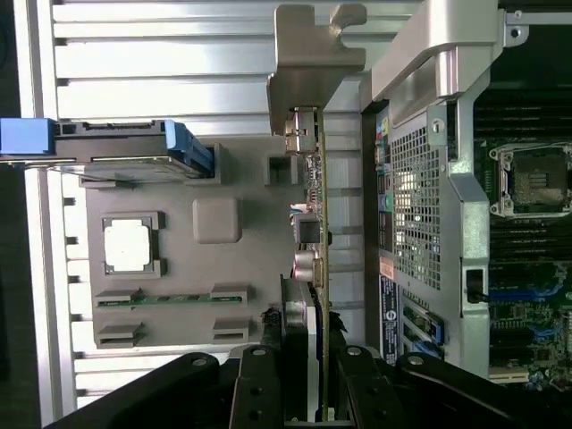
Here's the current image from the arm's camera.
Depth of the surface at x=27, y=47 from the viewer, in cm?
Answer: about 34.9 centimeters
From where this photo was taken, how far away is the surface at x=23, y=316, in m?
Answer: about 1.238 meters
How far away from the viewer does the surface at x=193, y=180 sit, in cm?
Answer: about 31.6 centimeters
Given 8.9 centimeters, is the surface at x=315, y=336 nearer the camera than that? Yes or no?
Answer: no
